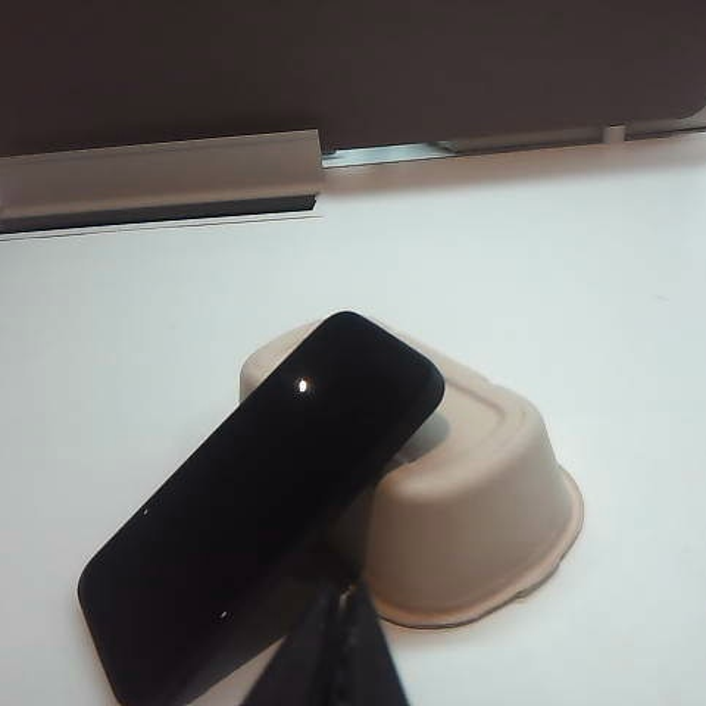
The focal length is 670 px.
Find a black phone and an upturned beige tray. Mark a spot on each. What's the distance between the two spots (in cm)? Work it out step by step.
Black phone: pixel (261, 508), depth ≈ 25.8 cm
Upturned beige tray: pixel (487, 502), depth ≈ 25.4 cm
Gap in the image plane ≈ 8.7 cm
Depth gap = 25.8 − 25.4 = 0.4 cm
Straight-line distance = √(gap in the image plane² + depth gap²) = √(8.7² + 0.4²) = 8.7 cm
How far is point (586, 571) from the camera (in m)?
0.270
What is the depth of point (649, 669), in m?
0.232
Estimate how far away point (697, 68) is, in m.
0.720
